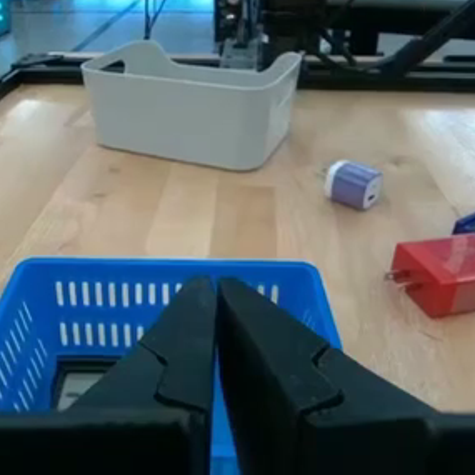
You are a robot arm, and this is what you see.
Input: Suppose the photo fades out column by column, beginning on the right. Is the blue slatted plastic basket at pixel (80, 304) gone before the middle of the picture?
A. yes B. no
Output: B. no
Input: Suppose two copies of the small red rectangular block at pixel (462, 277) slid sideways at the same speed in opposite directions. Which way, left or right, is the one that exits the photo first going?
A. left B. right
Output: B. right
